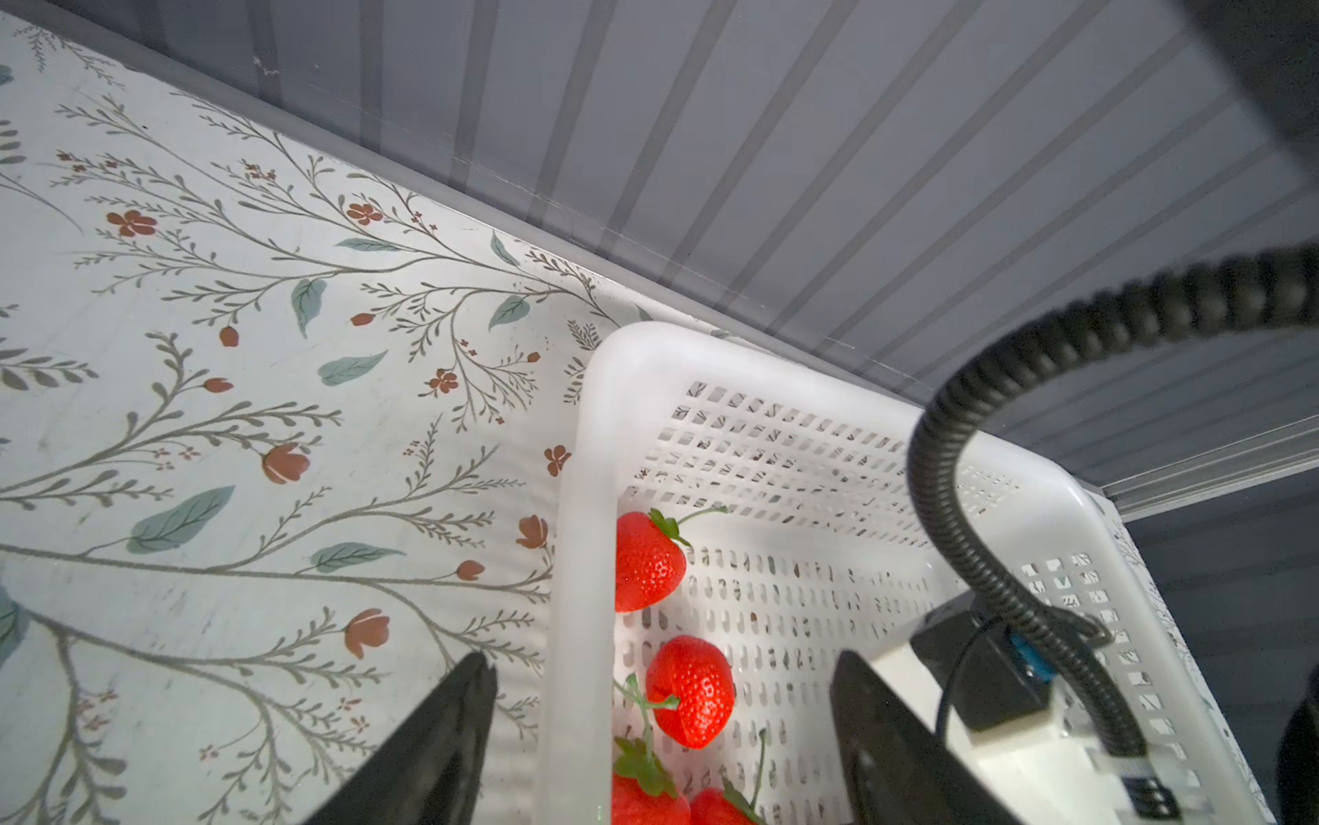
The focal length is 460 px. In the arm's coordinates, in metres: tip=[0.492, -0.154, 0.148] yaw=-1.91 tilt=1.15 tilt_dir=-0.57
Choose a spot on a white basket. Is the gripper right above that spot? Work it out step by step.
White basket: at (707, 422)
Going straight down, the gripper lands at: (610, 690)
Gap right in the picture ≈ 0.048 m
Gap up in the picture ≈ 0.103 m
Picture right, in the arm's axes = (cos(yaw), sin(yaw)) = (cos(-1.91), sin(-1.91)) = (-0.333, -0.943)
Picture up, in the arm's axes = (-sin(yaw), cos(yaw)) = (0.943, -0.333)
Move = gap right × picture right + gap up × picture up = 0.048 × (-0.333, -0.943) + 0.103 × (0.943, -0.333) = (0.081, -0.080) m
Goal = tip + move = (0.492, -0.154) + (0.081, -0.080) = (0.573, -0.234) m
Distance to move = √(0.081² + (-0.080)²) = 0.114 m
Lined up (within 0.02 m)? 0.114 ≥ 0.02, so no
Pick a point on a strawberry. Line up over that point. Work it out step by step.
Strawberry: at (689, 672)
Going straight down, the gripper lands at: (610, 690)
Gap right in the picture ≈ 0.061 m
Gap up in the picture ≈ 0.016 m
Picture right, in the arm's axes = (cos(yaw), sin(yaw)) = (cos(-1.91), sin(-1.91)) = (-0.333, -0.943)
Picture up, in the arm's axes = (-sin(yaw), cos(yaw)) = (0.943, -0.333)
Move = gap right × picture right + gap up × picture up = 0.061 × (-0.333, -0.943) + 0.016 × (0.943, -0.333) = (-0.005, -0.063) m
Goal = tip + move = (0.492, -0.154) + (-0.005, -0.063) = (0.487, -0.217) m
Distance to move = √((-0.005)² + (-0.063)²) = 0.063 m
Already lined up (within 0.02 m)? 0.063 ≥ 0.02, so no
